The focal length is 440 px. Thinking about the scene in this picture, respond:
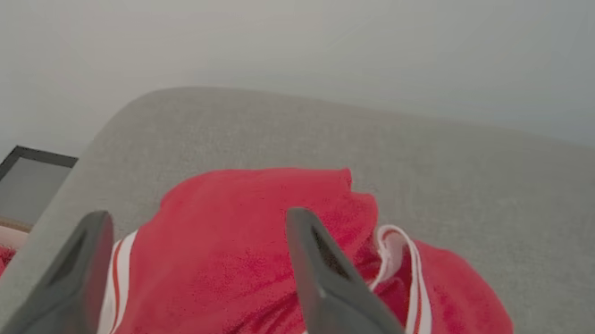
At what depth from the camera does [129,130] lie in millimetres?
411

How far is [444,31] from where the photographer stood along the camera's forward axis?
1.742 feet

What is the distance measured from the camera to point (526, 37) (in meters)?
0.526

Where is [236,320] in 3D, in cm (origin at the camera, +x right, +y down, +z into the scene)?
(-2.9, 7.3, 20.9)

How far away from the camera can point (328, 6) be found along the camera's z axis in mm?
528

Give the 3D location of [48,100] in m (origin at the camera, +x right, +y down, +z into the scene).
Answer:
(-0.432, -0.116, 0.697)

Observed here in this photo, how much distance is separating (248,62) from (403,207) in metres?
0.323

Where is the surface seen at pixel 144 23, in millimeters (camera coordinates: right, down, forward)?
(-210, -199, 573)

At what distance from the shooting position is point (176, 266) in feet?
0.783

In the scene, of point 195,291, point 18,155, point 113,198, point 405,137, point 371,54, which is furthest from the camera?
point 18,155

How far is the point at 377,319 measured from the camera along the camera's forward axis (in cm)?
7.7

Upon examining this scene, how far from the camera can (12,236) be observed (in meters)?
0.536

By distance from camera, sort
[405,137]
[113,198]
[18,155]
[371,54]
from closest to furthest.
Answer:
1. [113,198]
2. [405,137]
3. [371,54]
4. [18,155]

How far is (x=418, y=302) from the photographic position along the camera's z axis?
0.225 metres

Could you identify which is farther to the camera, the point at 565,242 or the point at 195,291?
the point at 565,242

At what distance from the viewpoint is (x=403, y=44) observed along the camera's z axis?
1.802 ft

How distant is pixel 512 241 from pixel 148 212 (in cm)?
27.0

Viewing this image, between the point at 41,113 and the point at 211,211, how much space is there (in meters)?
0.632

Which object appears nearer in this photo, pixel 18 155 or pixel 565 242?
pixel 565 242

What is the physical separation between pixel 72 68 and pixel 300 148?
1.482ft

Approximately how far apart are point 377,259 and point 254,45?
40.9 centimetres

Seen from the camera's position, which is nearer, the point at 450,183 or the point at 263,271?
the point at 263,271

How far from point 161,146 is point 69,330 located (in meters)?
0.336
